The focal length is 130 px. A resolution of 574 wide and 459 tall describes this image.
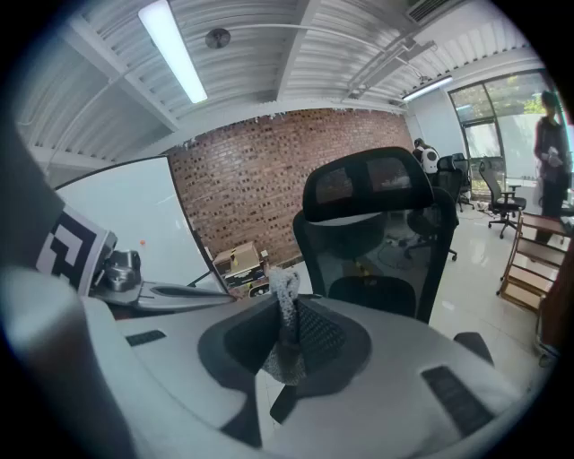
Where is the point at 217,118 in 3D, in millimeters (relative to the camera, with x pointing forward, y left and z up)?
(1479, 982, 1535)

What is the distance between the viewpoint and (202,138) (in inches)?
58.61

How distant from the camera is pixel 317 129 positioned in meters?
1.802

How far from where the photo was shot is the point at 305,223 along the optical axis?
18.55 inches

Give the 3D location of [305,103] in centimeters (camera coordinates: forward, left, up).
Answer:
(168.4, -28.2, 195.7)

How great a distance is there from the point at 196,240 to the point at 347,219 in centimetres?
86.1

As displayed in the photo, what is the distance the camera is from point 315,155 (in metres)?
1.867

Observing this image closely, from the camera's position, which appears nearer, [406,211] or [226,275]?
[406,211]

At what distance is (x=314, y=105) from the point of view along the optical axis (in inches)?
67.55

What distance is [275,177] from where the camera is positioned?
5.938ft

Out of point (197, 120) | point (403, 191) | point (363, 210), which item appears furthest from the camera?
point (197, 120)

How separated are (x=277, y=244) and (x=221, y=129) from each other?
1.830 meters

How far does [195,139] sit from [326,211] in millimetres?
2114

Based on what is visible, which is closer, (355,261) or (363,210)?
(363,210)

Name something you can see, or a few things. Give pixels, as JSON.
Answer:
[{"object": "person", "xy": [552, 143]}, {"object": "cloth", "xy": [285, 300]}]

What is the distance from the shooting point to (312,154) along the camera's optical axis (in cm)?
185.8

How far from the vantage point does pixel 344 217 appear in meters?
0.365

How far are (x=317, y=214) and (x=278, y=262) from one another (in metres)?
1.732
